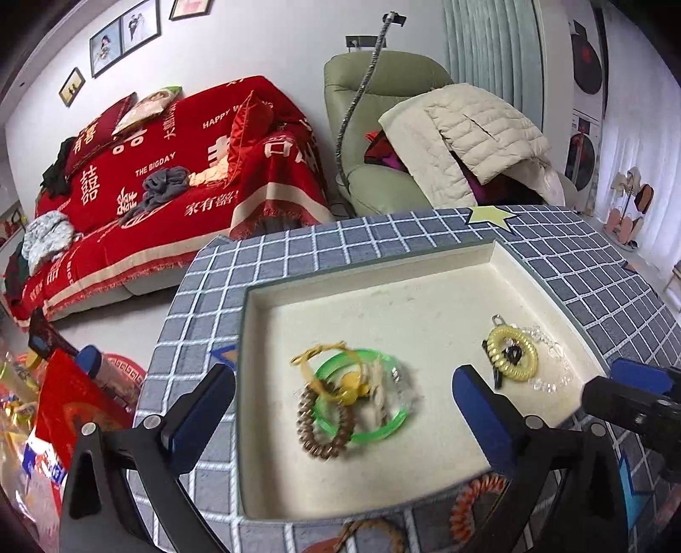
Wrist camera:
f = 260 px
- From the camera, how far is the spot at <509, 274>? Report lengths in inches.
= 10.2
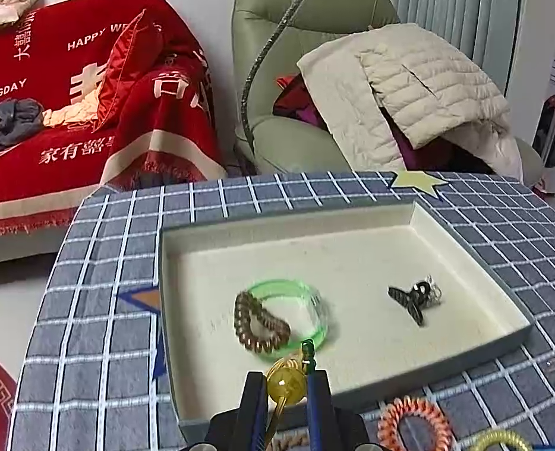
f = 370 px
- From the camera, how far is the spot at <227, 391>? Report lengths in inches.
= 9.1
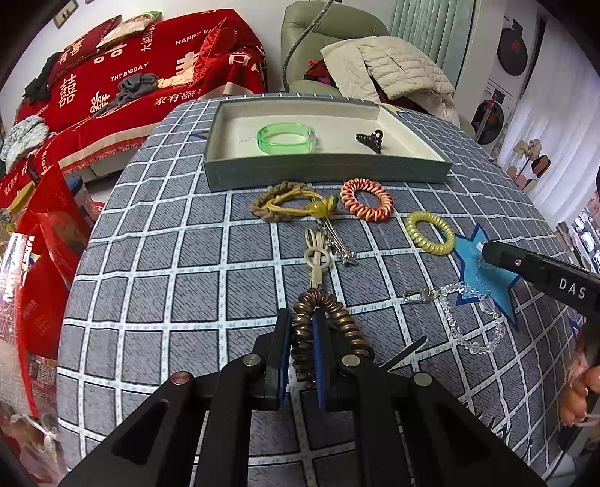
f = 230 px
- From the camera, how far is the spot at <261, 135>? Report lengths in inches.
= 10.0
